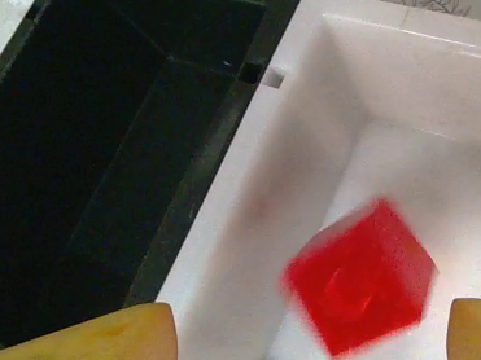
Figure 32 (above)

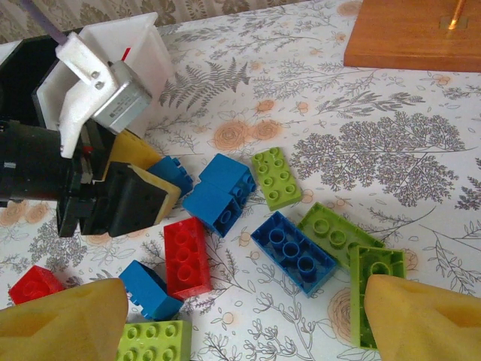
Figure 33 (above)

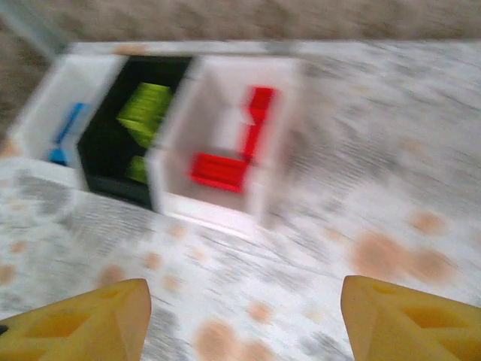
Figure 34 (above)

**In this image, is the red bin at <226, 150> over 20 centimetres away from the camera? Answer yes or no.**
Yes.

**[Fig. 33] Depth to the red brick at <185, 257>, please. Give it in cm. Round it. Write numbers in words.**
Twenty-six centimetres.

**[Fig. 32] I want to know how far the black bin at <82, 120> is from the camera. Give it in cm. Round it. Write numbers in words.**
Twenty-four centimetres.

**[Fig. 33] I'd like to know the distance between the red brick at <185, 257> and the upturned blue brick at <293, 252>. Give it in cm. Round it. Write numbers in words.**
Nine centimetres.

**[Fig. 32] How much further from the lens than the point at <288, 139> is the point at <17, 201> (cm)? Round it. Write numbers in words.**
Seven centimetres.

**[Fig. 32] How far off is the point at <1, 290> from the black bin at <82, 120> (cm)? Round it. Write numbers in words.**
Eight centimetres.

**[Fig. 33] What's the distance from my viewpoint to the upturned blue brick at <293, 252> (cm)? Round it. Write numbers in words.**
Twenty-four centimetres.

